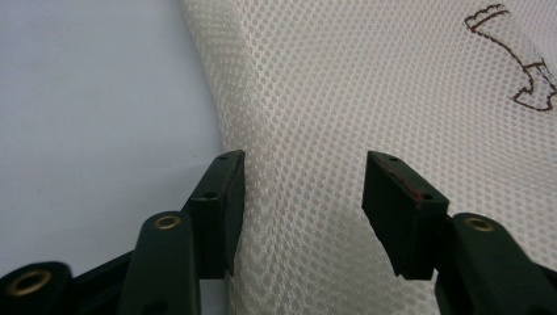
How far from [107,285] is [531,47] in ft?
0.842

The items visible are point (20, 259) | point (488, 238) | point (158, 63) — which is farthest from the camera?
point (158, 63)

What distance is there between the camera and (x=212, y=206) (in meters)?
0.068

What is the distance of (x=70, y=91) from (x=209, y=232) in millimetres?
111

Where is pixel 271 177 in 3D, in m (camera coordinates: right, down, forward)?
(-0.003, 0.007, 0.103)

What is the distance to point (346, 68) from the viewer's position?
0.151 meters

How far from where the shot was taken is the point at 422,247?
70mm

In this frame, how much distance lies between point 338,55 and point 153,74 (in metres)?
0.097

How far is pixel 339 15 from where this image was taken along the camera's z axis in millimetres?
168

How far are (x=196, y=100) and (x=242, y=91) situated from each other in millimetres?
31

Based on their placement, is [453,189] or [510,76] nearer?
[453,189]

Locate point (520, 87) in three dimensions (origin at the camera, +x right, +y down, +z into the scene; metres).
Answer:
(0.146, -0.043, 0.171)

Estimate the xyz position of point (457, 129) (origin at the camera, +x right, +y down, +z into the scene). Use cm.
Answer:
(9.3, -1.5, 14.7)

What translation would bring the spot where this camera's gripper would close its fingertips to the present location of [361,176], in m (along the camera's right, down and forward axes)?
(0.025, 0.000, 0.004)

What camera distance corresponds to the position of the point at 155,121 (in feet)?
0.425

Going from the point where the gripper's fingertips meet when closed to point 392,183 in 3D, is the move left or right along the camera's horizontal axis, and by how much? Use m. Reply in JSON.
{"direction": "right", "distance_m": 0.022}

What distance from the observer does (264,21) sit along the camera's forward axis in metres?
0.147

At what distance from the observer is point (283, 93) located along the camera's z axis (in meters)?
0.131

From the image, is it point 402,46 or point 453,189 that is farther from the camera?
point 402,46

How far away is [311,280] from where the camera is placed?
0.093 metres

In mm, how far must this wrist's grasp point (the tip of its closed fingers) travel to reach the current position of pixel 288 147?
13

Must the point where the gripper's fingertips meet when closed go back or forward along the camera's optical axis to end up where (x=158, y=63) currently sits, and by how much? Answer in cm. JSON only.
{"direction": "forward", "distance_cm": 3.1}

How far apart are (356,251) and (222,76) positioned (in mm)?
88

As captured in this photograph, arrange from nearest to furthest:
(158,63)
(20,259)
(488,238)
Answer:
(488,238), (20,259), (158,63)

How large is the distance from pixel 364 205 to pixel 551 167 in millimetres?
122

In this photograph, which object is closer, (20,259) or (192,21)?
(20,259)

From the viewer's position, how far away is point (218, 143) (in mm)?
119
